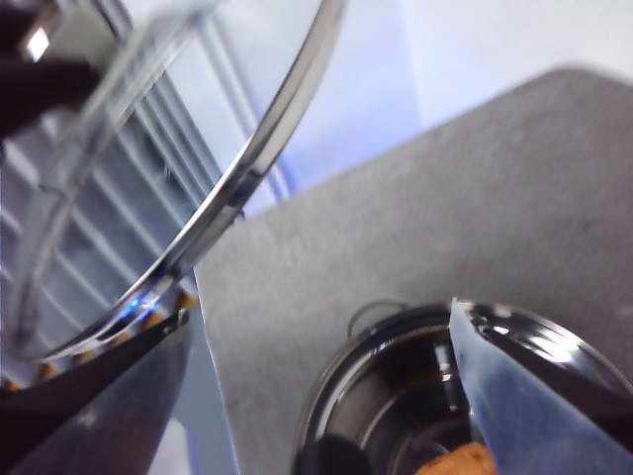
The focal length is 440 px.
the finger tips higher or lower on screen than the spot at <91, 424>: higher
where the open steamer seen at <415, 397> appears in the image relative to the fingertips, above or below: below
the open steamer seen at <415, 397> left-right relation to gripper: right
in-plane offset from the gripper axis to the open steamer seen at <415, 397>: right by 8.6 cm, down by 22.0 cm
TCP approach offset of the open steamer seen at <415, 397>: 22.1 cm
